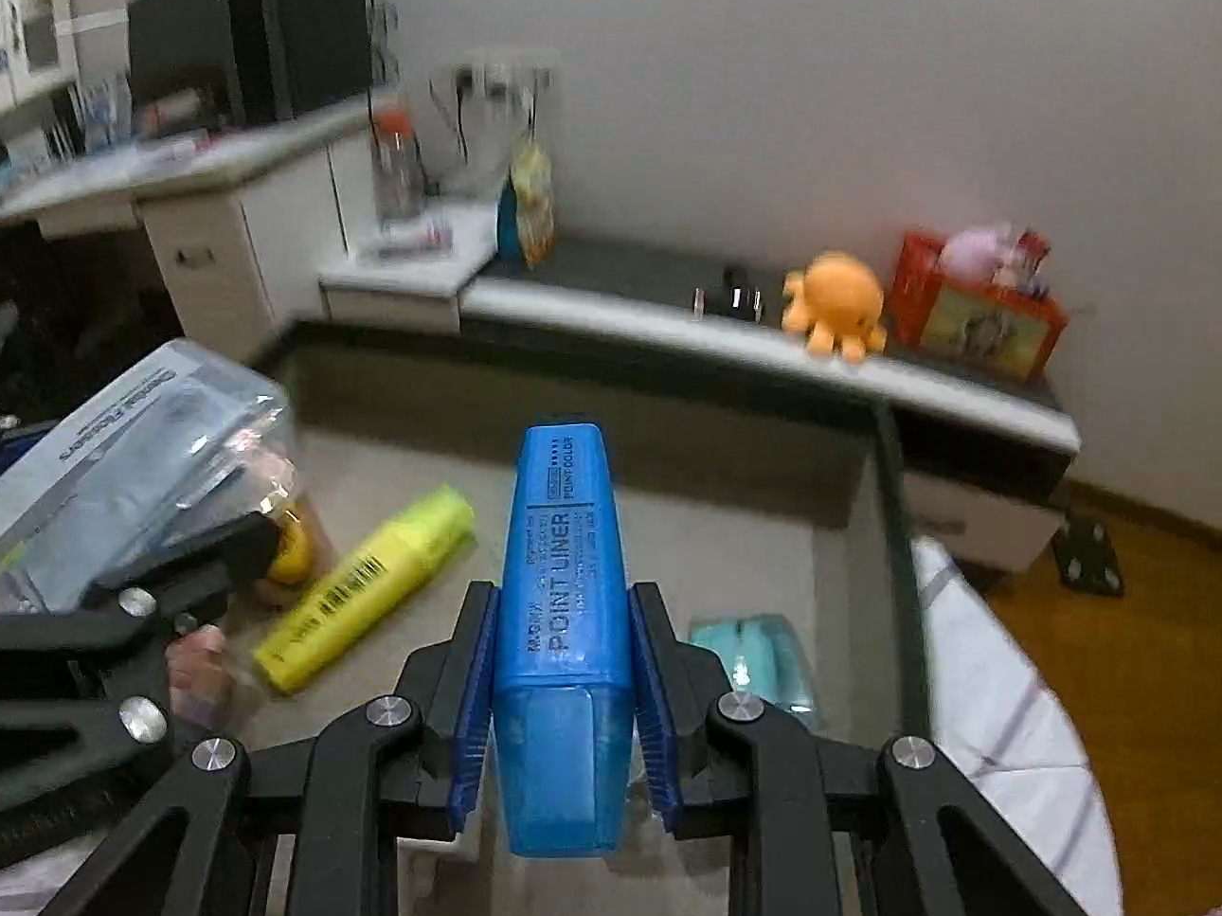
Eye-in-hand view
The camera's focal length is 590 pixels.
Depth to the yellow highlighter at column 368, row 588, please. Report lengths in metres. 0.197 metres
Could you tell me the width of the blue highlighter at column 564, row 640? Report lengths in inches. 0.9 inches
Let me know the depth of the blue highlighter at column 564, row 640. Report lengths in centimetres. 9.8 centimetres
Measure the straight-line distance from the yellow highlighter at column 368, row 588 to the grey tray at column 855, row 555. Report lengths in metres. 0.187 metres
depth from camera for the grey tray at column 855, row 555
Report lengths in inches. 8.2 inches
